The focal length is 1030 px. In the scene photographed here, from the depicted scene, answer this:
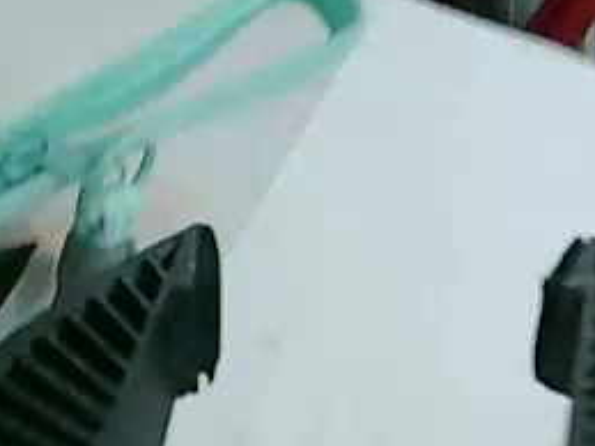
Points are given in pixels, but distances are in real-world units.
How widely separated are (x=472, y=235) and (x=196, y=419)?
0.540ft

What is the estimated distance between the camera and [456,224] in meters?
0.497

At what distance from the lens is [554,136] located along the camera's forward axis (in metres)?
0.547

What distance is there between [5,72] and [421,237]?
205 millimetres

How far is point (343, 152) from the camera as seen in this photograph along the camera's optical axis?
0.497 meters

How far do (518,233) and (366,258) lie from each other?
0.275 feet

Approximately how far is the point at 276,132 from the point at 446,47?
12.2 cm

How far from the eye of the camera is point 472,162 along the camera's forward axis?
1.703 feet

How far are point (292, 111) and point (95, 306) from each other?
0.389 m

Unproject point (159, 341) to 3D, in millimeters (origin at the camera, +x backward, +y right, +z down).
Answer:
(-119, -16, 13)

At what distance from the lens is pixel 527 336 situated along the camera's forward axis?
0.481 m

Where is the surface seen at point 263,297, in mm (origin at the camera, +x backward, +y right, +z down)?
(-446, -15, 31)

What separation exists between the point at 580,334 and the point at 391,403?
334 millimetres

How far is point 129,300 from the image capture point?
11.9cm

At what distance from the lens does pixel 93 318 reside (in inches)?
4.55

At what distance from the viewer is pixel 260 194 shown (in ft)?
1.541

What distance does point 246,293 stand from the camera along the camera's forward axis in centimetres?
44.5

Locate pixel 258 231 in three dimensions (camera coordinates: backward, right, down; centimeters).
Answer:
(-46.1, -1.7, 0.3)
